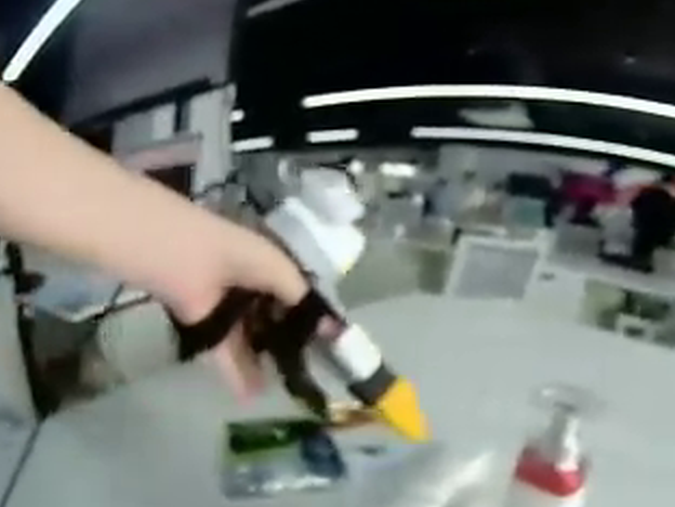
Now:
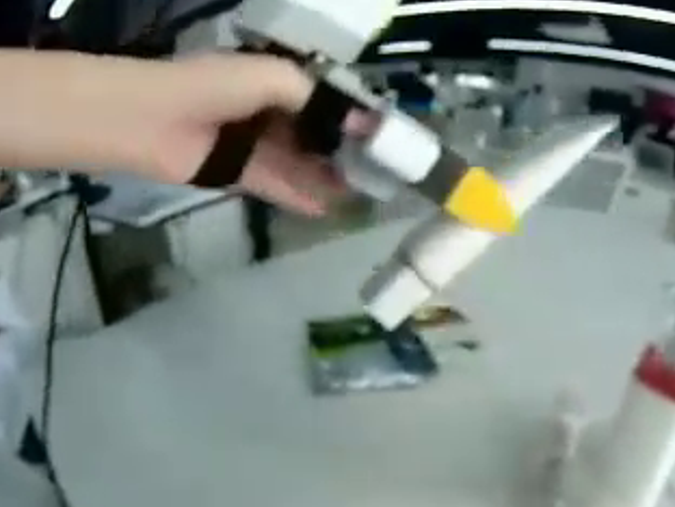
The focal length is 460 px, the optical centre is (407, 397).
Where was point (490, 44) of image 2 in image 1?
[413, 132]
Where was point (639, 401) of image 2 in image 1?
[521, 497]
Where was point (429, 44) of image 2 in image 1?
[355, 133]
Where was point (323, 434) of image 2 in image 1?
out of view
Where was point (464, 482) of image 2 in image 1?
out of view
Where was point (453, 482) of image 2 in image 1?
out of view
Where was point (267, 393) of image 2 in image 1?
[189, 494]
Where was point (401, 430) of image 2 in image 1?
out of view
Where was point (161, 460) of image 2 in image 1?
out of view
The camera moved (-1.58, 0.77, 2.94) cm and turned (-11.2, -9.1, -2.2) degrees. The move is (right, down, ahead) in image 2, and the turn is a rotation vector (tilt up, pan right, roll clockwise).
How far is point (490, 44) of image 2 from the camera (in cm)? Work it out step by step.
Match in image 1: (413, 132)
Lens distortion: too large to triangulate
Estimated depth ≈ 341.0 cm
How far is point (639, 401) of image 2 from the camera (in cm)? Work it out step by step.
Match in image 1: (521, 497)
Lens distortion: too large to triangulate
Estimated depth ≈ 21.1 cm
